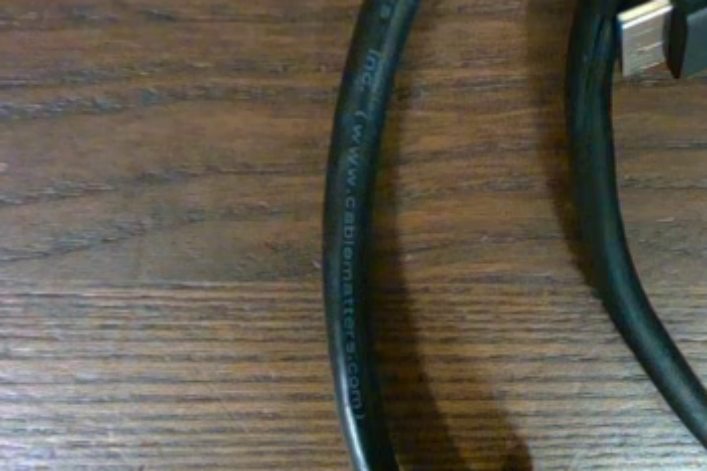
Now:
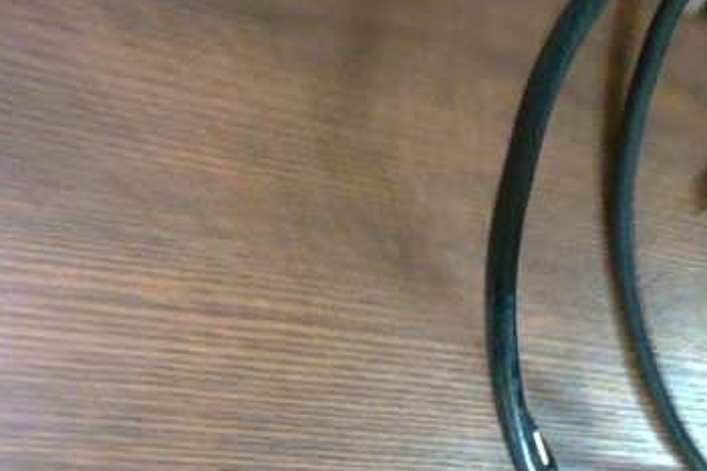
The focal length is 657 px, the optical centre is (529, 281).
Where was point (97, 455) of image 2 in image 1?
out of view
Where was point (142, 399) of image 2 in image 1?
out of view
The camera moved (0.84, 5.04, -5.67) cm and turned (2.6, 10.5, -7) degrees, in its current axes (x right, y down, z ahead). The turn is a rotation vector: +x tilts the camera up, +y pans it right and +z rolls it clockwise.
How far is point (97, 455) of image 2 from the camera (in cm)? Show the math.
In image 1: out of view, so can't triangulate
Depth by eye ≈ 14.5 cm
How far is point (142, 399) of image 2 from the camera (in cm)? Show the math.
In image 1: out of view, so can't triangulate
Depth by eye ≈ 14.4 cm
